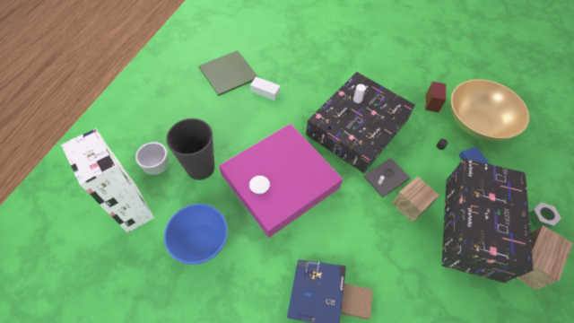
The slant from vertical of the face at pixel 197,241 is 90°.
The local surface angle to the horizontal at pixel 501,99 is 58°.
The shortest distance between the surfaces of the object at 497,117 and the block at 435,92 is 0.3 inches.
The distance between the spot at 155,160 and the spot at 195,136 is 4.0 inches.
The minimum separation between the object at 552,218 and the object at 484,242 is 1.7 inches.
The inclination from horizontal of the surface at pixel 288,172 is 0°.
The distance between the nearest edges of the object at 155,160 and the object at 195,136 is 1.2 inches.
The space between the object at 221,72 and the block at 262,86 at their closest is 0.4 inches.
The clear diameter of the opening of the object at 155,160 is 2.0 inches.
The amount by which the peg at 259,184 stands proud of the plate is 0.3 inches.
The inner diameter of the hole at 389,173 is 0.8 inches.
